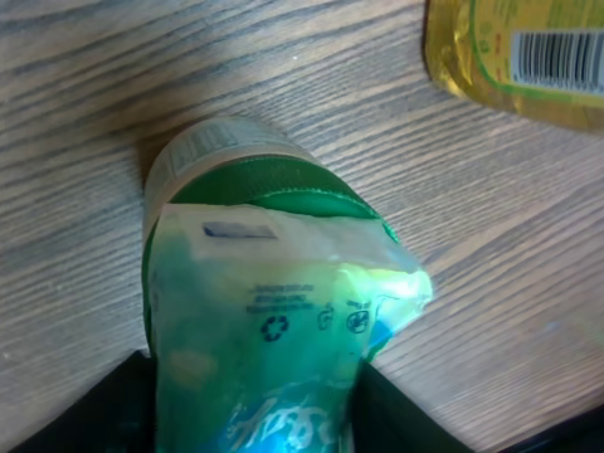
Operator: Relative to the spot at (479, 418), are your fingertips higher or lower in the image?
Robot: Higher
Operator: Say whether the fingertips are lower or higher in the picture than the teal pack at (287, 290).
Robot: Lower
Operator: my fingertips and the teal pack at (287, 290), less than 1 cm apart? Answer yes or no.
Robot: No
